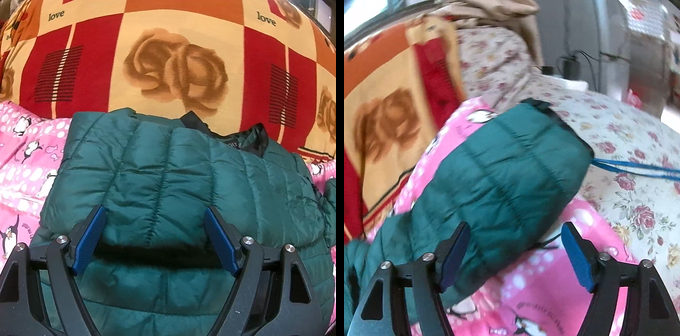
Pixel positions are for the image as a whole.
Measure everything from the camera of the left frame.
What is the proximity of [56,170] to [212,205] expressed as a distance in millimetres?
195

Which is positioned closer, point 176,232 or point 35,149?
point 176,232

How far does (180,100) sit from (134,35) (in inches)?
6.65

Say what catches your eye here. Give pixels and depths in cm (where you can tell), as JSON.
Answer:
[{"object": "pink penguin quilt", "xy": [1, 181]}, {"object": "dark green puffer jacket", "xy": [182, 181], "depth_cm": 14.7}, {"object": "black collar", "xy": [255, 140], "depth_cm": 26.5}]

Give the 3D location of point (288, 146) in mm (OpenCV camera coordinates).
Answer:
(300, -53, 309)

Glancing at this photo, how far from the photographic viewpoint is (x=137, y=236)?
10.9 cm

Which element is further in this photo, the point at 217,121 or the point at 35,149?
the point at 217,121

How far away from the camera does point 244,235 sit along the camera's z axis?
0.119 metres

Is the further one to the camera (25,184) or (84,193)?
(25,184)

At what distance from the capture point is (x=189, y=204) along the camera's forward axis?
0.132 metres

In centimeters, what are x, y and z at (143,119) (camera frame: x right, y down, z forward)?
(-3.9, -7.9, 24.6)

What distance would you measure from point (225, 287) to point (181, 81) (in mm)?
310

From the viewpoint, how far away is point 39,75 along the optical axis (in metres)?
0.237

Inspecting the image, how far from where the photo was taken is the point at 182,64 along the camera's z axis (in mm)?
254

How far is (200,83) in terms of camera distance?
0.878 ft

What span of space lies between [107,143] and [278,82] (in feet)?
1.243

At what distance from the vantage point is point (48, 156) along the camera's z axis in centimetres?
19.3

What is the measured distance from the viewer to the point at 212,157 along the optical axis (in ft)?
0.593
